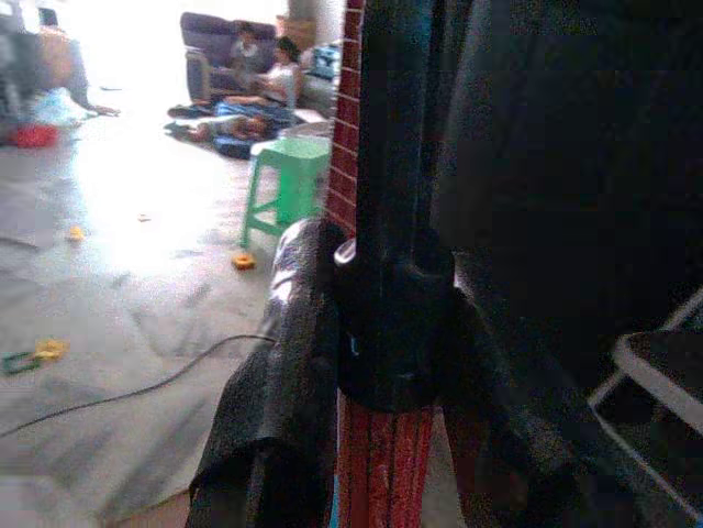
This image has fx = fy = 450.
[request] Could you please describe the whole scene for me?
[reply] A dark gripper fills the middle of the view, with a bright room beyond it. A green plastic stool stands on a shiny, pale floor scattered with a few small yellow and orange items, and a dark cable runs across the floor. In the background, people are near a dark sofa, and a folding chair is partly visible on the right.
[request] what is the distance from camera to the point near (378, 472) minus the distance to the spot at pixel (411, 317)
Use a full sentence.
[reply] The front-to-back separation from the spot at pixel (411, 317) back to the point near (378, 472) is 2.3cm.
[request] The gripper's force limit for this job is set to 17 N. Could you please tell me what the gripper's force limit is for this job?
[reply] It is 17 N.
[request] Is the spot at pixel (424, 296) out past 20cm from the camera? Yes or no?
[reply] No
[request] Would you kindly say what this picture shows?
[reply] It shows a dark gripper up close in a bright room, with a green stool, small colorful items on the floor and people near a sofa in the background.
